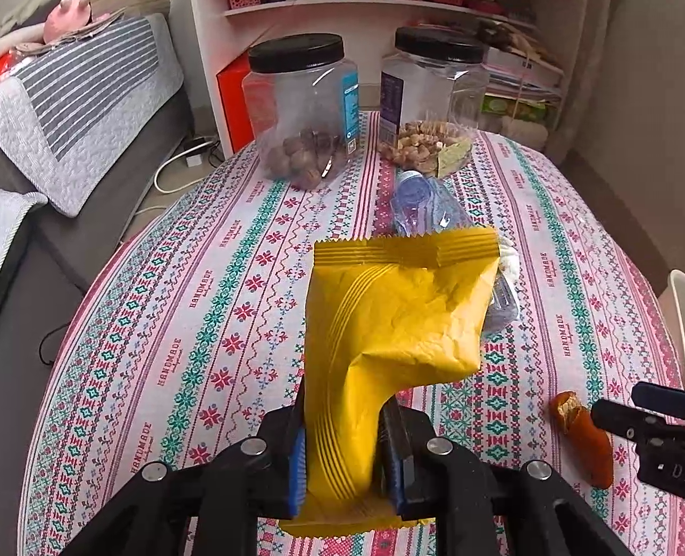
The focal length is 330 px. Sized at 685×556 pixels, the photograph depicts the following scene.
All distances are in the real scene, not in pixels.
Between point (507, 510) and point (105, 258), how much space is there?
785mm

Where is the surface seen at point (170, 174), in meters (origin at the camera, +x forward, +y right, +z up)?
(0.865, -0.519, 0.325)

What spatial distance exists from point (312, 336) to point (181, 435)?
0.537 ft

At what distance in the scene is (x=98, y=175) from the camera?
0.529m

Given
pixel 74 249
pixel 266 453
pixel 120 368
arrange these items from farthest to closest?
pixel 74 249
pixel 120 368
pixel 266 453

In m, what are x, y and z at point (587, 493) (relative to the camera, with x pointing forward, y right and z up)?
(0.144, 0.175, -0.147)

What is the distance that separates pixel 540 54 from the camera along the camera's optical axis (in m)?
0.643

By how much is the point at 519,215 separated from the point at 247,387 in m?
0.312

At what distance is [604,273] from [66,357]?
540 millimetres

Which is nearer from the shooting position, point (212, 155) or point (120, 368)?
point (120, 368)

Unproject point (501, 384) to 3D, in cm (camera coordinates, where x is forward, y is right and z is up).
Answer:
(20.4, 11.3, -7.3)

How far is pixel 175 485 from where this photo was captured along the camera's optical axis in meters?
0.061

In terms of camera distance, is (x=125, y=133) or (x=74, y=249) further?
(x=125, y=133)

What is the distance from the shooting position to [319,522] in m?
0.077

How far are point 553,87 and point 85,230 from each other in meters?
1.221

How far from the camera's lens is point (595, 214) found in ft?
2.490

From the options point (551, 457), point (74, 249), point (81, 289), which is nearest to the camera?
point (551, 457)

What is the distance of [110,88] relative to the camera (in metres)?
0.509

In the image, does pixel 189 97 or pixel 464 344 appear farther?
pixel 189 97

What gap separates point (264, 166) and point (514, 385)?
1.095 feet

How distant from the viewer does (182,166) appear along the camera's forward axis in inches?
35.28

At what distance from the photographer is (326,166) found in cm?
34.3

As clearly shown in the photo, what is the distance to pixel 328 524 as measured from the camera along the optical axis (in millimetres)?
80
